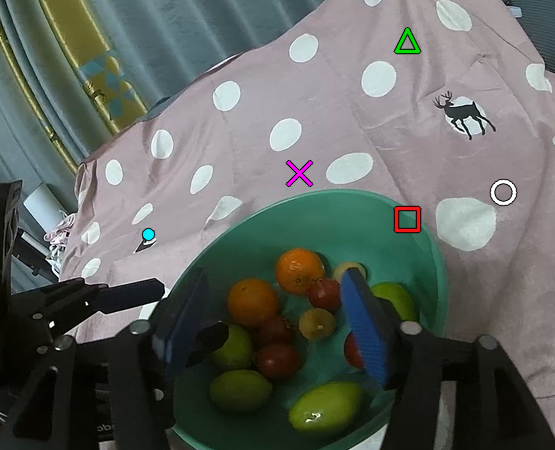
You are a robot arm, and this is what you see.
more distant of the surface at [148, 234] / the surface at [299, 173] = surface at [148, 234]
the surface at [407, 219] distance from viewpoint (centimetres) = 16.2
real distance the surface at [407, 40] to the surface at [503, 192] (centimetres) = 30.5
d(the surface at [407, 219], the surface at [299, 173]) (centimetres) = 27.2
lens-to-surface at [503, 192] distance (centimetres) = 21.8
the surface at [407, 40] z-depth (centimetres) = 35.0
